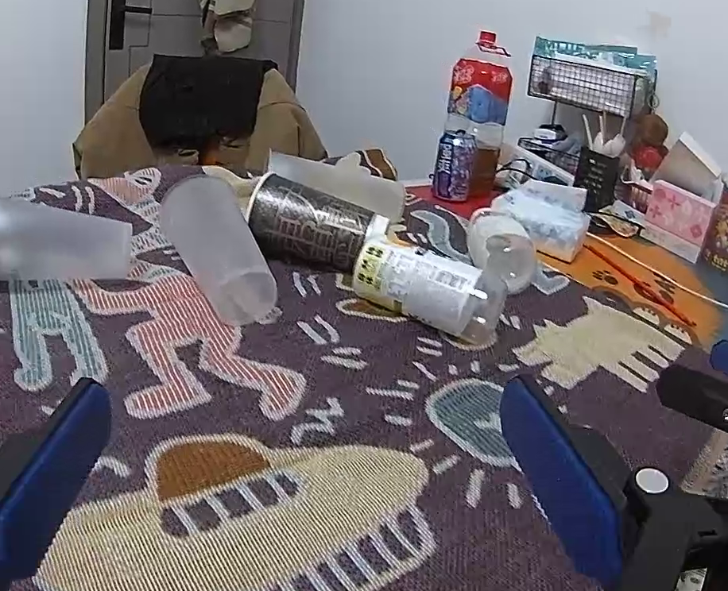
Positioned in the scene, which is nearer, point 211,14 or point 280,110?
point 280,110

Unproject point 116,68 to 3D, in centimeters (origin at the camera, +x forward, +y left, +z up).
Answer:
(147.1, 89.0, 81.8)

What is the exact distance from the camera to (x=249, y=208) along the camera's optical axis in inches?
18.68

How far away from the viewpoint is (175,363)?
341 mm

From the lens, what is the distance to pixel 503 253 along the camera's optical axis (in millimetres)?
513

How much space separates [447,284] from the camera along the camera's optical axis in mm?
408

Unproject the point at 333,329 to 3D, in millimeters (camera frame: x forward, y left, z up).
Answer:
(416, 26, -29)

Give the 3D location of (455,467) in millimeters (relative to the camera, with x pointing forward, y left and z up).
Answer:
(300, -61, -112)

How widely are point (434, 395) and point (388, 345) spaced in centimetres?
6.4

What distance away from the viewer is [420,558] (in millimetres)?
237

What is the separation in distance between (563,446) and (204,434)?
9.75 inches

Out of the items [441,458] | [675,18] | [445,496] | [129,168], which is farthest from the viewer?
[129,168]

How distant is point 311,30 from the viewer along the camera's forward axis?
180.6cm

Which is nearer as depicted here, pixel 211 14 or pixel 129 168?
pixel 129 168

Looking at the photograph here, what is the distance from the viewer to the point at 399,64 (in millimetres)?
1499

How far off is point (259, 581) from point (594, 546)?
0.19 meters

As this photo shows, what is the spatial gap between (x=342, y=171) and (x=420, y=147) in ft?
3.16

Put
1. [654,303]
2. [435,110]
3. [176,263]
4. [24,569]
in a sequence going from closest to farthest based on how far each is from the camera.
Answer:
1. [24,569]
2. [176,263]
3. [654,303]
4. [435,110]

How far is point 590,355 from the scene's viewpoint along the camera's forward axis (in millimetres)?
434

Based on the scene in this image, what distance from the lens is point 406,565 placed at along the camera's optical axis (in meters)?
0.23

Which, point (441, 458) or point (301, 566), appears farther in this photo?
point (441, 458)

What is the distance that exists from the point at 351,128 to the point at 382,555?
1.72m

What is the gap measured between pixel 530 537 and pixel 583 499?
213 mm
